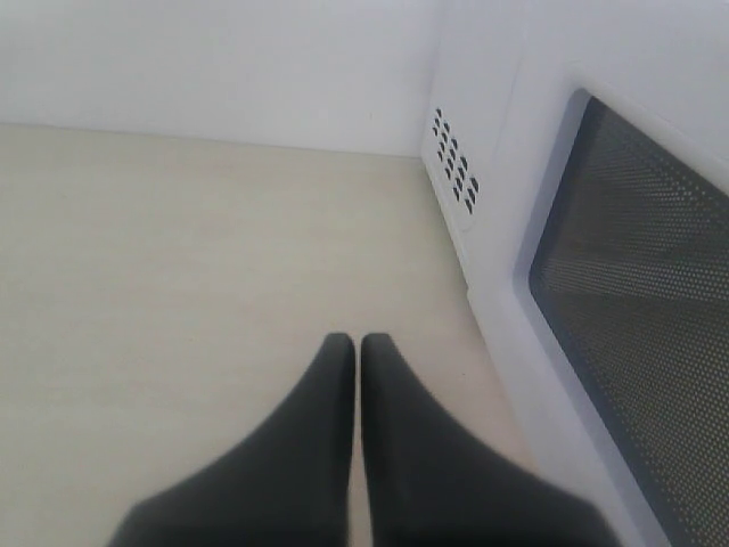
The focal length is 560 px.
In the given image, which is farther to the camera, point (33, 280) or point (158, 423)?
point (33, 280)

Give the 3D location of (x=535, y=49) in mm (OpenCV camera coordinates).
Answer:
(105, -120, 342)

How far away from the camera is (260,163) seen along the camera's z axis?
63.8 cm

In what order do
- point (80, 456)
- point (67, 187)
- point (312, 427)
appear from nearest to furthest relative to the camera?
point (312, 427) → point (80, 456) → point (67, 187)

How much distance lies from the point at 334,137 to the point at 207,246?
0.799ft

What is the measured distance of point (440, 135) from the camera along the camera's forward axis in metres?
0.564

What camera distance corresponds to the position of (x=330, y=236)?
525mm

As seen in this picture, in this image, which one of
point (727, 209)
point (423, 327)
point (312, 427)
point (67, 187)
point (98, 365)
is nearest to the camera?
point (312, 427)

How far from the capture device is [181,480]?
0.302 m

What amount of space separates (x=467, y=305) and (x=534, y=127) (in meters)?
0.168

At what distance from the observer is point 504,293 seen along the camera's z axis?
1.284 feet

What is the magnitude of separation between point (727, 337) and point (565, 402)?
0.119m

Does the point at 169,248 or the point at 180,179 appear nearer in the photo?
the point at 169,248

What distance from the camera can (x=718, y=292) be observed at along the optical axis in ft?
0.688

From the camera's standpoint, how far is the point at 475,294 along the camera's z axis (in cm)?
43.4

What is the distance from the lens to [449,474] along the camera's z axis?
0.063 meters

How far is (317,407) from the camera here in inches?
3.24

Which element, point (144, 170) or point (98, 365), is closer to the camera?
point (98, 365)

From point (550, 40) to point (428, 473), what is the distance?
0.314 metres

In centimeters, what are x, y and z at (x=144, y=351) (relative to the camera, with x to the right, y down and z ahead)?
(-14.6, 6.9, 37.8)

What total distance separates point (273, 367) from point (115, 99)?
0.410 meters

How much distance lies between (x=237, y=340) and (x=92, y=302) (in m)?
0.113

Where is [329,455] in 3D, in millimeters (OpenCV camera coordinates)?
(-4, 25, 68)
